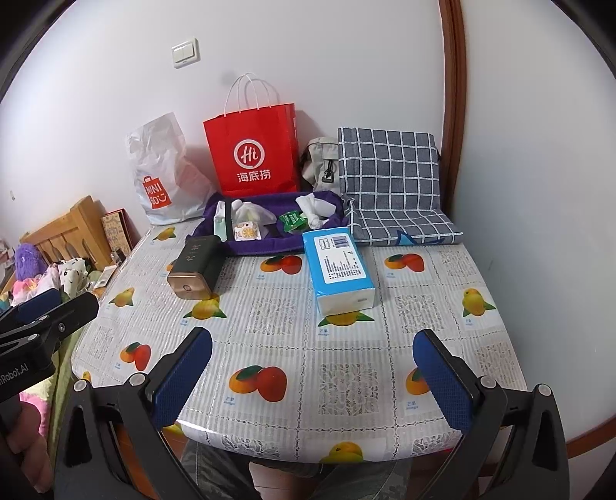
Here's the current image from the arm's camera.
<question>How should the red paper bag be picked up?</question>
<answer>Lift it gently by its white handles, keeping it upright.</answer>
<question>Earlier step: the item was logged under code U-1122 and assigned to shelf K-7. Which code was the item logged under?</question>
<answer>The item was logged under code U-1122.</answer>
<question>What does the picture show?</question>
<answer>A table with a fruit-print cover holds a red paper bag, a white plastic bag, a purple tray of small items, a dark box, a blue and white box and a checked cushion-like item, with a gripper in the foreground.</answer>
<question>The green sachet at (293, 221) to the purple cloth tray at (270, 246), how far?</question>
<answer>0.092 m</answer>
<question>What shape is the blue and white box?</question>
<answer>A rectangular box</answer>
<question>How far does the table at (347, 385) lie from the point of view of this shot?</question>
<answer>0.284 m</answer>
<question>Give the depth of the purple cloth tray at (270, 246) relative to the camera.</question>
<answer>0.473 m</answer>
